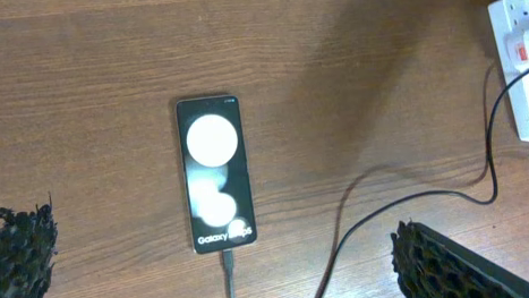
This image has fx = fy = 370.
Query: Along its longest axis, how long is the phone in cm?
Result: 16.4cm
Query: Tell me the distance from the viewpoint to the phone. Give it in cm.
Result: 40.7cm
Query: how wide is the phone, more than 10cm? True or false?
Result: False
